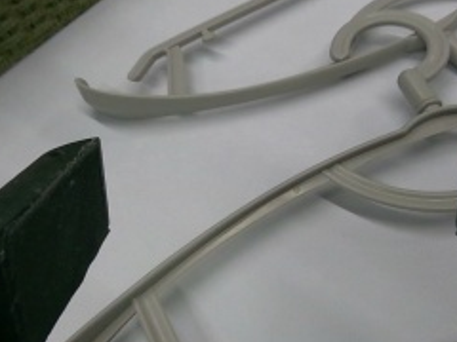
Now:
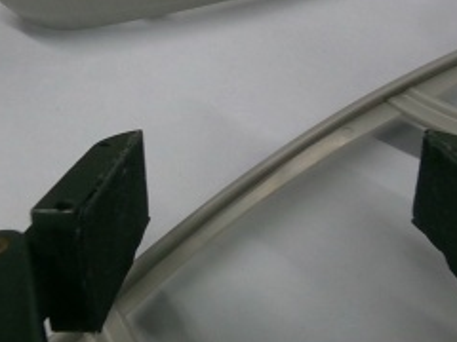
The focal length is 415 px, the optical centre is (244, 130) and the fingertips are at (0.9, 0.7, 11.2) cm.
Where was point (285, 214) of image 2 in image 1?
[258, 241]
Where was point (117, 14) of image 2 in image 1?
[159, 111]
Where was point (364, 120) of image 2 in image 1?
[307, 184]
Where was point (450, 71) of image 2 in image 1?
[361, 154]
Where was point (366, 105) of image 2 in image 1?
[308, 174]
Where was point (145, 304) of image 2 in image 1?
[167, 294]
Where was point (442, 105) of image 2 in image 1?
[356, 176]
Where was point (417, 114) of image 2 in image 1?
[340, 182]
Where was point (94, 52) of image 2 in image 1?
[143, 136]
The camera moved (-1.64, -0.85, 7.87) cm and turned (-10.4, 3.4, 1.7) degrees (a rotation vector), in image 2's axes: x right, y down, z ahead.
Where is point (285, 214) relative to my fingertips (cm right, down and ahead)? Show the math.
Match in image 1: (258, 241)
Lens distortion: small
With the camera's turn undone = (258, 241) rotated by (10.4, -3.4, -1.7) degrees = (235, 163)
Parallax in y = 163 - 214 = -51 px
Pixels from centre = 163 - 130 = 33 px
Depth = (focal length * move down - pixels from centre * move ahead) / parallax = (415 * (-0.85) - 33 * 7.87) / (-51) = (-352.75 - 259.71) / (-51) = -612.46 / (-51) = 12.0 cm
Right of the camera = (x - centre x) * depth / focal length = (285 - 244) * 12.0 / 415 = 1.2 cm
Down from the camera = (y - centre y) * depth / focal length = (214 - 130) * 12.0 / 415 = 2.4 cm
Offset = (right, down, depth) - fingertips = (1.2, 2.4, 12.0) - (0.9, 0.7, 11.2) = (0.3, 1.7, 0.8) cm
Between the fingers? no
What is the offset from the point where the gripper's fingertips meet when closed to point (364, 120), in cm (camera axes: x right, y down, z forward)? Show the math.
Match in image 1: (307, 184)
Lens distortion: small
With the camera's turn undone = (307, 184) rotated by (10.4, -3.4, -1.7) degrees = (282, 107)
Parallax in x = 282 - 364 = -82 px
Pixels from centre = 282 - 244 = 38 px
Depth = (focal length * move right - pixels from centre * move ahead) / parallax = (415 * (-1.64) - 38 * 7.87) / (-82) = (-680.6 - 299.06) / (-82) = -979.66 / (-82) = 11.9 cm
Right of the camera = (x - centre x) * depth / focal length = (364 - 244) * 11.9 / 415 = 3.4 cm
Down from the camera = (y - centre y) * depth / focal length = (120 - 130) * 11.9 / 415 = -0.3 cm
Offset = (right, down, depth) - fingertips = (3.4, -0.3, 11.9) - (0.9, 0.7, 11.2) = (2.5, -1.0, 0.7) cm
Between the fingers? maybe
